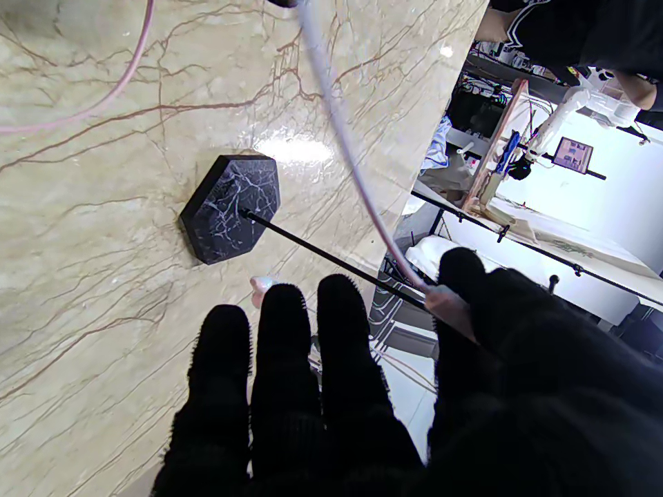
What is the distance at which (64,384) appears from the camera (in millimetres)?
262

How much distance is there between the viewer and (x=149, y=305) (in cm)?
29.4

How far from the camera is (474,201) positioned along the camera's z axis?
2.00 m

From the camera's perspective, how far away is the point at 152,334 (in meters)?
0.31

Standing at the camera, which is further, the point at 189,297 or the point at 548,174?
the point at 548,174

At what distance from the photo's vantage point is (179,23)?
21.0cm

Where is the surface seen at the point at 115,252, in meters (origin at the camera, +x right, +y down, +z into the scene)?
(-0.133, 0.002, 0.247)

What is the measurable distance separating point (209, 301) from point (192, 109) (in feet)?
0.59

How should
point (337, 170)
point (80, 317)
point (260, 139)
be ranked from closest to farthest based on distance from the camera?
point (80, 317) → point (260, 139) → point (337, 170)

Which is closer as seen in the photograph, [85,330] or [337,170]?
[85,330]

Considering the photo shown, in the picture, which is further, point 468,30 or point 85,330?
point 468,30

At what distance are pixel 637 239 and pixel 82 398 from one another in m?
4.17

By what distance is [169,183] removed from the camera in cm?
25.6

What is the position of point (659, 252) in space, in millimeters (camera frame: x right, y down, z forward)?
(3010, 35, 3184)

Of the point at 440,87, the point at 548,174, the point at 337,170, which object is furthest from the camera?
the point at 548,174

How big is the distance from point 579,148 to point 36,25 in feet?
12.03

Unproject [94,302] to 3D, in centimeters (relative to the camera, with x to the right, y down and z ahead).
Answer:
(-14.9, 3.4, 25.1)

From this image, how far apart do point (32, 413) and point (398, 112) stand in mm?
496

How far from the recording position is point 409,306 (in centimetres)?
107.3

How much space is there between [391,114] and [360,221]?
17.5cm

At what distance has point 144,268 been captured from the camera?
27.3 centimetres

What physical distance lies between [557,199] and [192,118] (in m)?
3.76

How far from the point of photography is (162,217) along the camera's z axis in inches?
10.38
